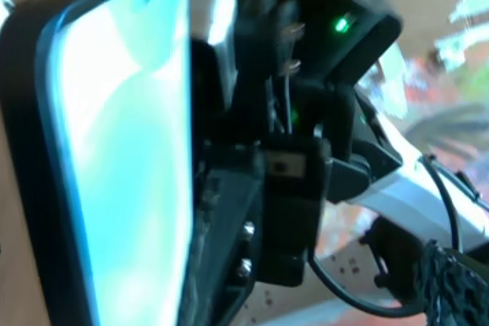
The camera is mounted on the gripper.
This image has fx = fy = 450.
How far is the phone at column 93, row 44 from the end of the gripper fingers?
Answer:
~2.3 inches.
